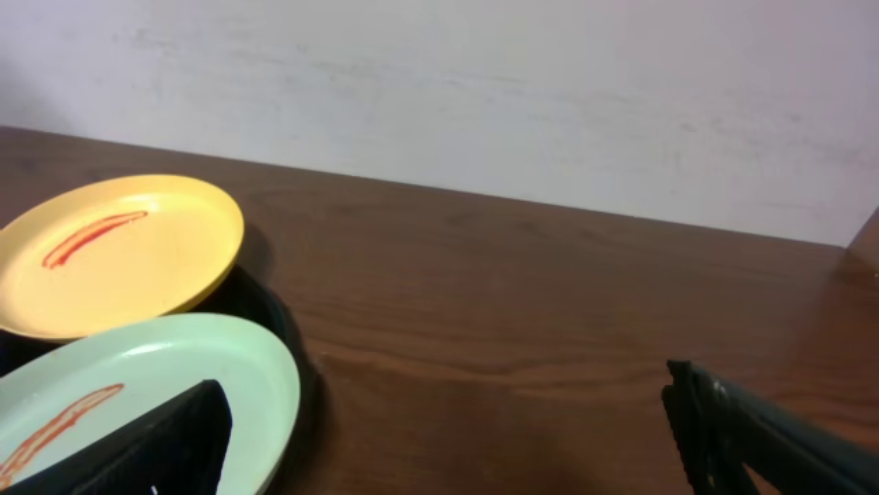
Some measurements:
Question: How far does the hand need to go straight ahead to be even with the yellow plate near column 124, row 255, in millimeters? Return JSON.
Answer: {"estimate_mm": 252}

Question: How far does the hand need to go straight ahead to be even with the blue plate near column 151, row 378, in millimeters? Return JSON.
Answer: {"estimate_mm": 141}

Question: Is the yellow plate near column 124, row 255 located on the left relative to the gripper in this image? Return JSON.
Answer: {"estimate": true}

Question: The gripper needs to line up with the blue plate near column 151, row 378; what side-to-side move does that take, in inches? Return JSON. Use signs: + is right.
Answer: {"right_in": -6.9}

